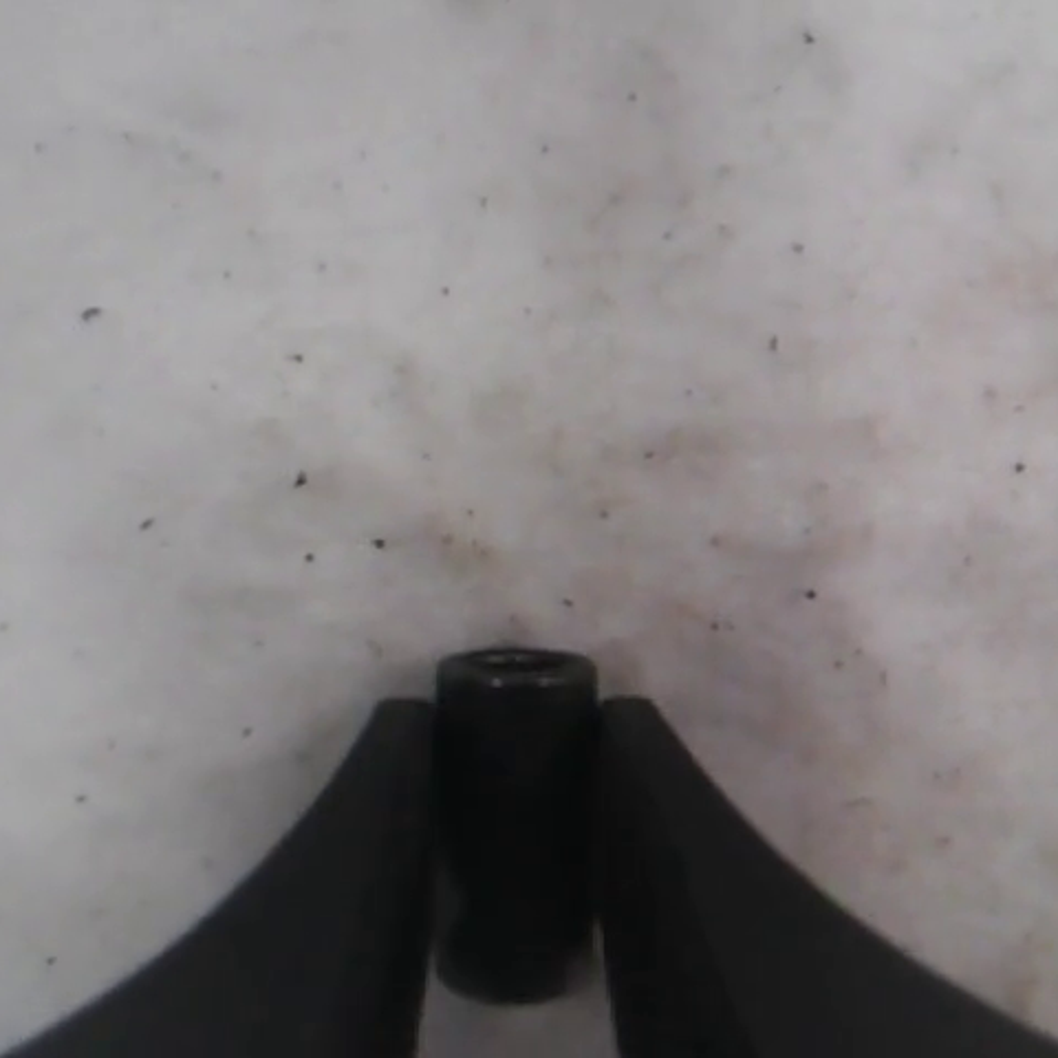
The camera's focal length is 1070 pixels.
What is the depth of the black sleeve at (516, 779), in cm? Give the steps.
Actual size ≈ 3.4 cm
Opposite edges: (516, 649), (516, 1003)
Size in the image = 1003 - 649 = 354 px
Distance from the camera = focal length × actual size / size in the image = 1070 × 3.4 / 354 = 10.3 cm
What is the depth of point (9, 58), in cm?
11.5
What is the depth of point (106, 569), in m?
0.12
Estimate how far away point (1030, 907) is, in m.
0.13
